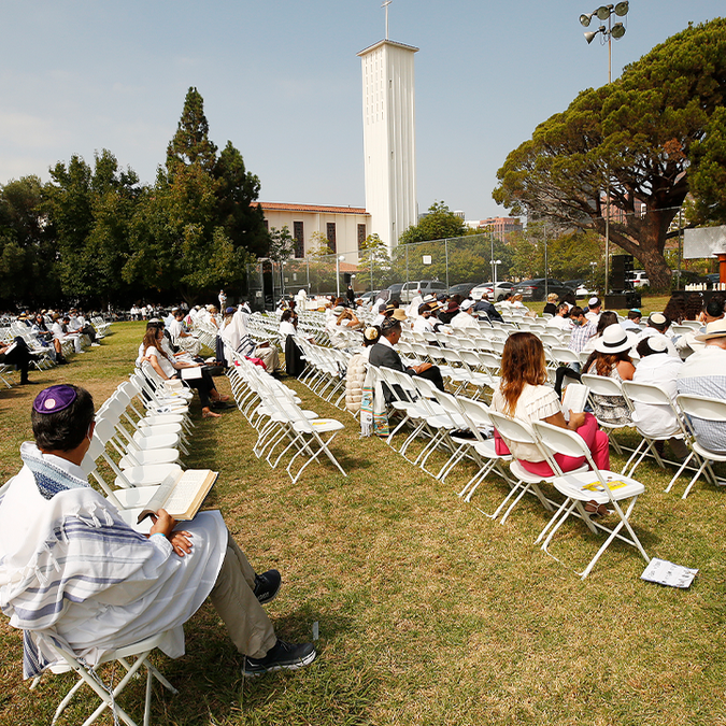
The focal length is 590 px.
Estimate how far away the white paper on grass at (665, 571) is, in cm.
319.1
